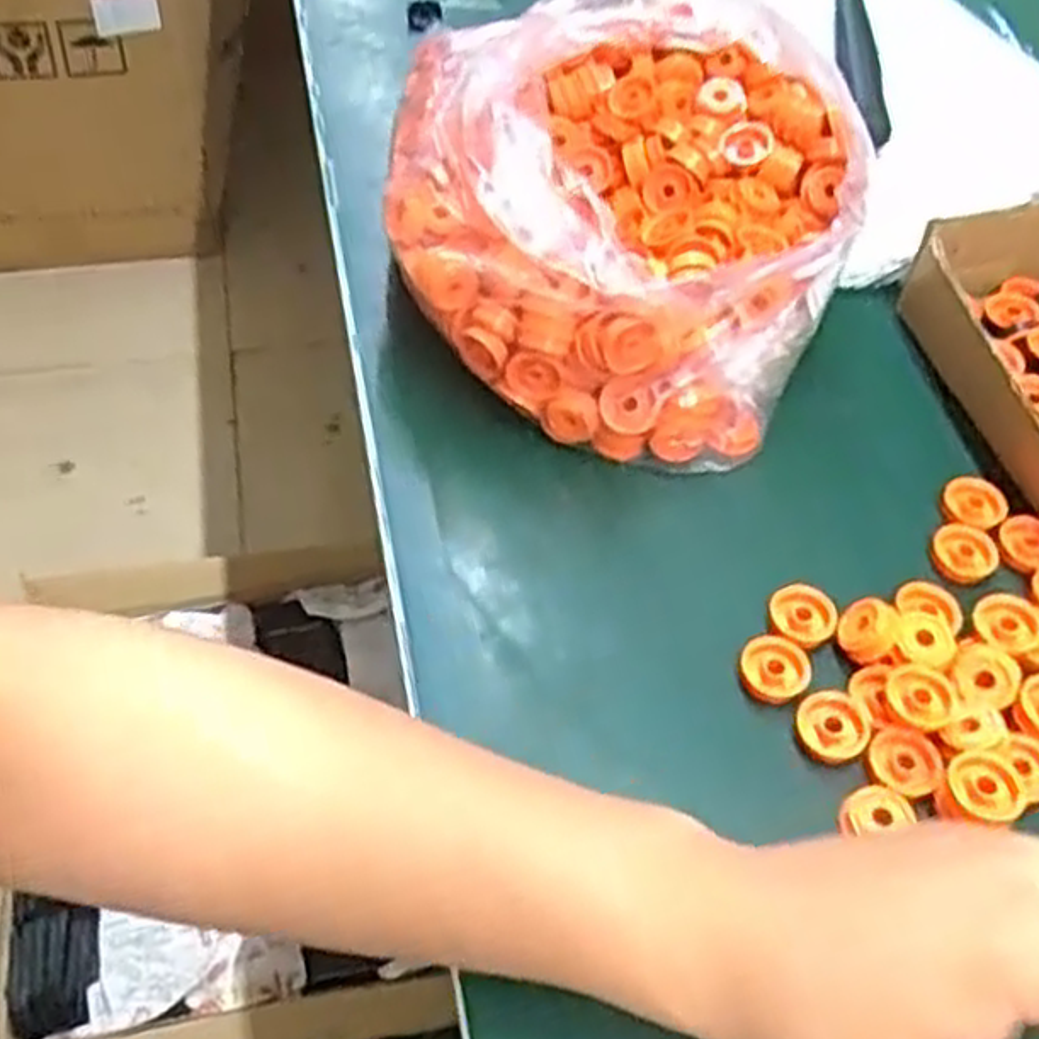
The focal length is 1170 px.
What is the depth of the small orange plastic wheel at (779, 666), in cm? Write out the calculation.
Edges: (737, 670), (812, 670)
Actual span: about 2.9 cm
Apparent span = 812 - 737 = 75 px
Depth = focal length * actual span / apparent span = 1170 * 2.9 / 75 = 45.2 cm
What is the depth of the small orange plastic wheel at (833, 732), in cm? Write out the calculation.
Edges: (834, 688), (834, 767)
Actual span: about 3.0 cm
Apparent span = 767 - 688 = 79 px
Depth = focal length * actual span / apparent span = 1170 * 3.0 / 79 = 44.4 cm
